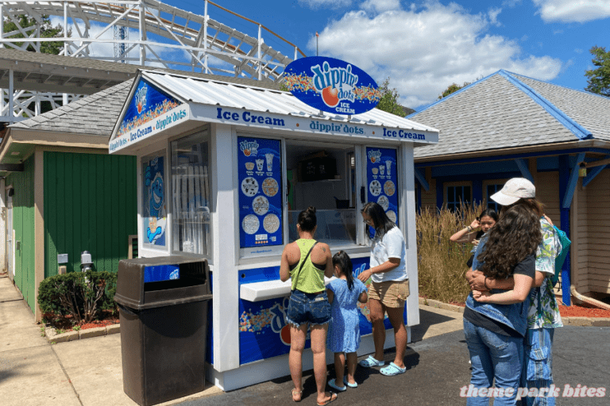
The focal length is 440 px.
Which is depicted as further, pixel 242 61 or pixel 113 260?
pixel 242 61

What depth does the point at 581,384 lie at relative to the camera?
4.49 metres

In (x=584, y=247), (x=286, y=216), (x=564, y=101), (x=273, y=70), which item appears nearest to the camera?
(x=286, y=216)

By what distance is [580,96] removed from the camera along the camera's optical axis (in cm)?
1251

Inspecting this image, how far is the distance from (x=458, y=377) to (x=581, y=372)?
4.60ft

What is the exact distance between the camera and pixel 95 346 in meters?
5.96

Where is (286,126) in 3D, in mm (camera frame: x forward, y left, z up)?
(4719, 200, 821)

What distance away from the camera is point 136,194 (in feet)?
25.5

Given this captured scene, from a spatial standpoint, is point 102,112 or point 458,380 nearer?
point 458,380

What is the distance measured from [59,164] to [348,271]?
539 centimetres

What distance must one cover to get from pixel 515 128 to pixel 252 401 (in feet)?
26.9

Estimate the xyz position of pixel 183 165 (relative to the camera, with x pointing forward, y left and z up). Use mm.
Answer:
(5195, 1437, 445)

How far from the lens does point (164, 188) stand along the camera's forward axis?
222 inches

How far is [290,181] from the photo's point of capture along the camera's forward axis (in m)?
7.66

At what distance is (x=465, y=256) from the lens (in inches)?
329

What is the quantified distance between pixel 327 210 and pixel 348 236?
44cm

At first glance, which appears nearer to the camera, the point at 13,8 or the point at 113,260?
the point at 113,260

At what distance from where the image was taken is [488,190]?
32.7ft

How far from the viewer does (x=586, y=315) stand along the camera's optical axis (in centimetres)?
728

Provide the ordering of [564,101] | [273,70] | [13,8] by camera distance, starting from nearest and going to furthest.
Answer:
[564,101], [13,8], [273,70]

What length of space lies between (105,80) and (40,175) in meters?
11.4

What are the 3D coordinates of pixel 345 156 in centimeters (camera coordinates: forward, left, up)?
(596, -55, 63)

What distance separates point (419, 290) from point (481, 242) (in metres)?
5.99
